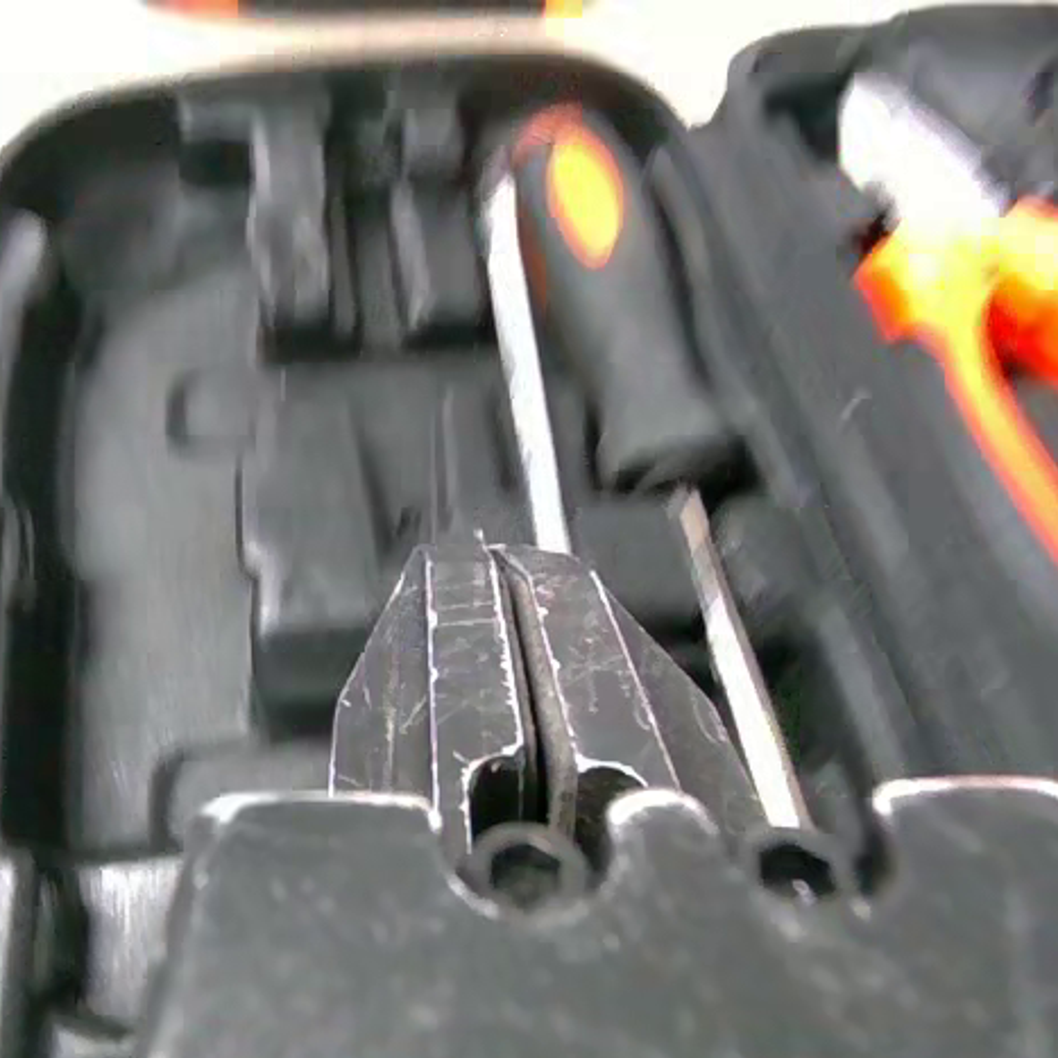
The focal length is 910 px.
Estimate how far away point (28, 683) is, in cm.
12.9
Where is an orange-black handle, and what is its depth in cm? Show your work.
Location: (601, 282)
Opposite edges: (540, 322), (674, 278)
Apparent span = sqrt((674 - 540)^2 + (322 - 278)^2) = 141 px
Physical span: about 2.5 cm
Depth = focal length * physical span / apparent span = 910 * 2.5 / 141 = 16.1 cm
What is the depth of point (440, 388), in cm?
16.7
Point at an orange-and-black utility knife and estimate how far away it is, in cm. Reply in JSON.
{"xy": [997, 284], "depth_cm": 15.9}
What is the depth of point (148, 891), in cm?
11.6
